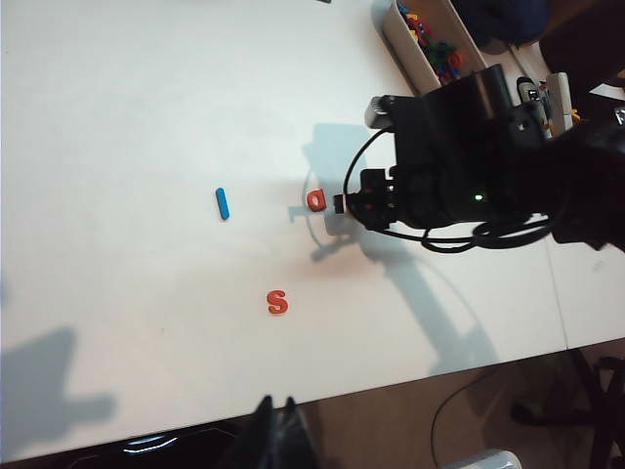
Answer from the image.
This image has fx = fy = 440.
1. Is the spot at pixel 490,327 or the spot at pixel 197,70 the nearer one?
Looks like the spot at pixel 197,70.
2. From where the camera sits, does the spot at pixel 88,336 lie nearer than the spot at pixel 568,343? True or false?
true
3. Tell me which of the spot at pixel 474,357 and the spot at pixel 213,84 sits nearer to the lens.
The spot at pixel 213,84 is closer.
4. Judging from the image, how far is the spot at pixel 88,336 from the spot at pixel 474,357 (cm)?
Looks like 43.5cm.
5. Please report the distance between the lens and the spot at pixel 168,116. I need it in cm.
Looks like 43.6cm.
